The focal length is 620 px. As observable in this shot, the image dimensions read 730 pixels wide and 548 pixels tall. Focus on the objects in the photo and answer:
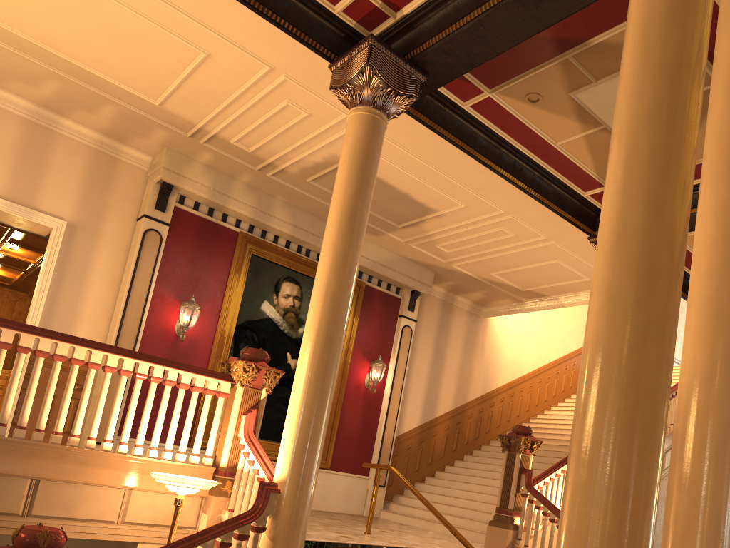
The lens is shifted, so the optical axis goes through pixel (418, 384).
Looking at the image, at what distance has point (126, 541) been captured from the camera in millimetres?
5696

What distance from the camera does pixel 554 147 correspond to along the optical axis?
6962 mm

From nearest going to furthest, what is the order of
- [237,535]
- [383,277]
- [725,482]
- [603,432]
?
[603,432], [725,482], [237,535], [383,277]

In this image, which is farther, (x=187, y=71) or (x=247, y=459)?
(x=187, y=71)

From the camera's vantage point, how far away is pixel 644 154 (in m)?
2.46

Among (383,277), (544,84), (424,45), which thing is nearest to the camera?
(424,45)

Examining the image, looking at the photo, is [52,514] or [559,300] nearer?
[52,514]

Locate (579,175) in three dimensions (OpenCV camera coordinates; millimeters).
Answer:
(1978, -2535, 7513)

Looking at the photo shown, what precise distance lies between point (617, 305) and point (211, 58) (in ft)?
19.9

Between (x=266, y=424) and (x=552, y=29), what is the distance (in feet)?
23.1

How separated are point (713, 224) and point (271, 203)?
26.2 ft

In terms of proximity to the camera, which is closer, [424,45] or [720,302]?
[720,302]

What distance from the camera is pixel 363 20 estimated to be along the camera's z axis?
5538mm

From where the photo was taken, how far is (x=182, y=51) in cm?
658

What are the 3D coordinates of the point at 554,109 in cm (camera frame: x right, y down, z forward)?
(140, -282, 635)

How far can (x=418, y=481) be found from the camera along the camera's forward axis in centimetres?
1260

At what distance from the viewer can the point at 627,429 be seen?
2270 mm

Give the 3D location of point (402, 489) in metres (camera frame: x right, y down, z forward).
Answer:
(-0.20, 2.08, 12.32)

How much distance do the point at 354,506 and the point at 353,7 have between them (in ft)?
26.4

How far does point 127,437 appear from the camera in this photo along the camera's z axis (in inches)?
212

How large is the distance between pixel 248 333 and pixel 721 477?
8303 millimetres

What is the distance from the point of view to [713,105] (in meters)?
3.23

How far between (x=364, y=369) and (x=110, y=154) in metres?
5.28
